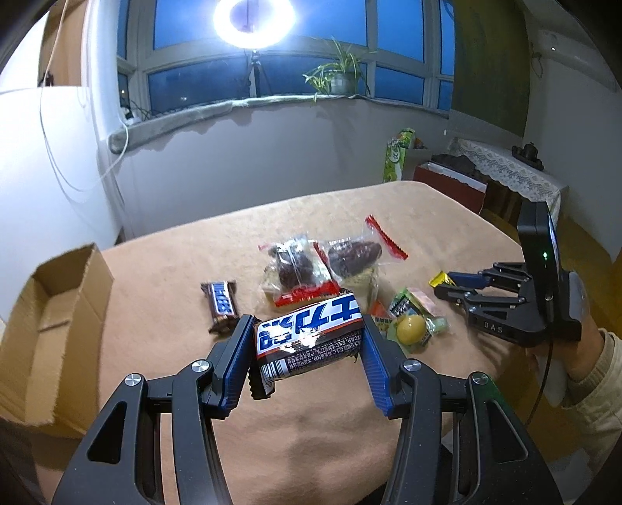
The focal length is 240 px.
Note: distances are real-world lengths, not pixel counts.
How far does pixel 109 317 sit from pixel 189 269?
132 millimetres

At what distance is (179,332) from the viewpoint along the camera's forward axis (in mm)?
213

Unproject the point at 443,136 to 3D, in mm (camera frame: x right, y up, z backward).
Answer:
(749, 672, -1022)

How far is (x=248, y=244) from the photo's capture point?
1.093ft

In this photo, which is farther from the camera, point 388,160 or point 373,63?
point 373,63

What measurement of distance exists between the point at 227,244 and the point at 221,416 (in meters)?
0.294

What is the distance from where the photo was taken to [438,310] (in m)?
0.219

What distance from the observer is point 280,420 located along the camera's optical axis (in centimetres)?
15.1

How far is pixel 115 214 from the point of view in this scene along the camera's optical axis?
1.997 ft

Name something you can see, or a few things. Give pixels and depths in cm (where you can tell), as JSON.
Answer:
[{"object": "green carton", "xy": [397, 159], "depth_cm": 92.6}, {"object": "red box", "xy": [451, 183], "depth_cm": 76.6}, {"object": "open cardboard box", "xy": [51, 330]}, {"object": "tan tablecloth", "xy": [175, 280], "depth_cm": 27.4}]

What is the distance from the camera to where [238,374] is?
80 mm

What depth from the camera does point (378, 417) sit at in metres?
0.151

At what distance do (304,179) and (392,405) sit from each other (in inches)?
34.98

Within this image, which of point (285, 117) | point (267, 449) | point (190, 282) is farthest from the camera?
point (285, 117)

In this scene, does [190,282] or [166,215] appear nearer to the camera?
[190,282]

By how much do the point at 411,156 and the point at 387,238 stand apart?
88.1 cm

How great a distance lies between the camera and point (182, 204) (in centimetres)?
73.0

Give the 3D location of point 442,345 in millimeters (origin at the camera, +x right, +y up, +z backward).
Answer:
(135, -85, -198)
